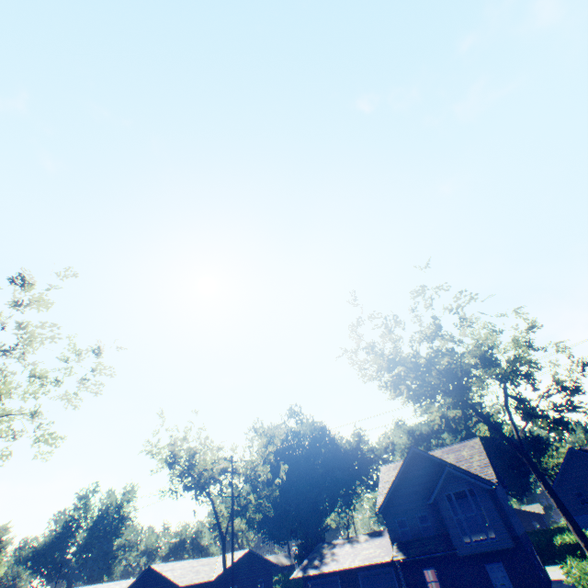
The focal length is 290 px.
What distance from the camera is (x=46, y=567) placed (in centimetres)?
7894

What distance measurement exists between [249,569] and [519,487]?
165 ft

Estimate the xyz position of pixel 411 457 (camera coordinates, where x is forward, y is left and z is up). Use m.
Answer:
(29.03, -11.57, -16.19)

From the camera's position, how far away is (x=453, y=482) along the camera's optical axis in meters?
25.3

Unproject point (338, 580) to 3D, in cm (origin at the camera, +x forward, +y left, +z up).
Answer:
(2755, -418, -2682)

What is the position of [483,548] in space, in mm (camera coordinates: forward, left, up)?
(22422, -14469, -19374)

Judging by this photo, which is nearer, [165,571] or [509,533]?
[509,533]

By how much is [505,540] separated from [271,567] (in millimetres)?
33124

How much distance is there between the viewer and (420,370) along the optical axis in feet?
67.4

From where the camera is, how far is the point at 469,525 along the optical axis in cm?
3153

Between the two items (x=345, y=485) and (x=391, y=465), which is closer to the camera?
(x=391, y=465)

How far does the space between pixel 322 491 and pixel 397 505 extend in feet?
110

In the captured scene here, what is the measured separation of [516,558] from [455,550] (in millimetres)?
4188

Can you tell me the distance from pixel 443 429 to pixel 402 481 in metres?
40.6

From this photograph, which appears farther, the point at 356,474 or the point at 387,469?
the point at 356,474

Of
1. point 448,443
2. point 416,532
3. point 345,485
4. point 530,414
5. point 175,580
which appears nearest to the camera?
point 530,414

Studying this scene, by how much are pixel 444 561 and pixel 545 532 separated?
53.6m

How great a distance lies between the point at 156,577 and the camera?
109ft

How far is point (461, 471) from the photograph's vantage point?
24.9 meters

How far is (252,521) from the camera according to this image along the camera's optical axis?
30875mm

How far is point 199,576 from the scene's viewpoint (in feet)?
109

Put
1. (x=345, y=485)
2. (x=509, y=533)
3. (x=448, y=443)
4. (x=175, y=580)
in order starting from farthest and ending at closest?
(x=345, y=485), (x=448, y=443), (x=175, y=580), (x=509, y=533)

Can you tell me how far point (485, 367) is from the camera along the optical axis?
1838 centimetres
